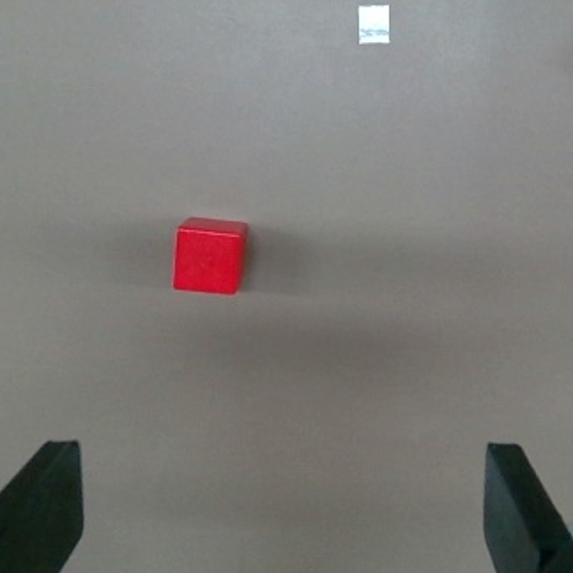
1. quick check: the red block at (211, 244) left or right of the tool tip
Left
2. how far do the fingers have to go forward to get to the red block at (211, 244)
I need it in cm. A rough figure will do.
Approximately 36 cm
